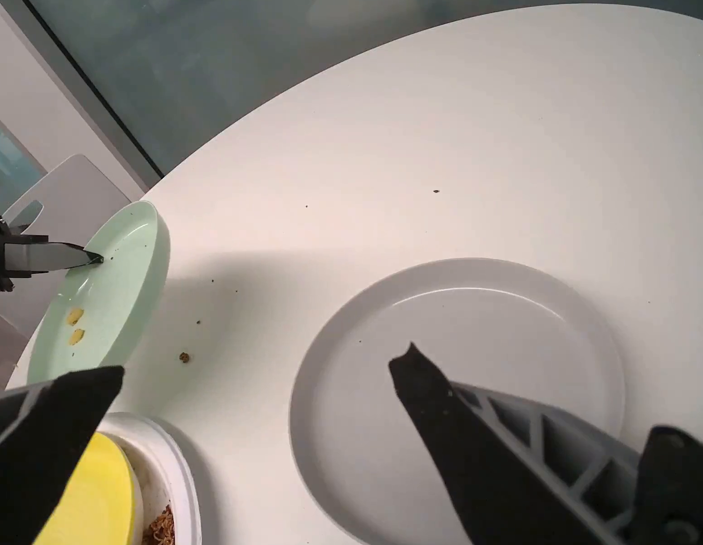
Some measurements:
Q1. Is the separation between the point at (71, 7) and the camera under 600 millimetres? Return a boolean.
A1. False

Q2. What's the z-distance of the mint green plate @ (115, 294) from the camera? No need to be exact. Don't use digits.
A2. Three hundred thirty-seven millimetres.

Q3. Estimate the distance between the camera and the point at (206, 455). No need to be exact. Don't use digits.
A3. Three hundred millimetres.

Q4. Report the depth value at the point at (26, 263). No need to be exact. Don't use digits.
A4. Three hundred forty-four millimetres.

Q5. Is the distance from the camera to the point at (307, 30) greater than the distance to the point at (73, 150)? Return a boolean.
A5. False

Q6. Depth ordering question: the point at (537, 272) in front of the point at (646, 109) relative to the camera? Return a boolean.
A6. True

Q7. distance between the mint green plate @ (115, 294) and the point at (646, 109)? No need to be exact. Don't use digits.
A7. Four hundred sixty-nine millimetres.

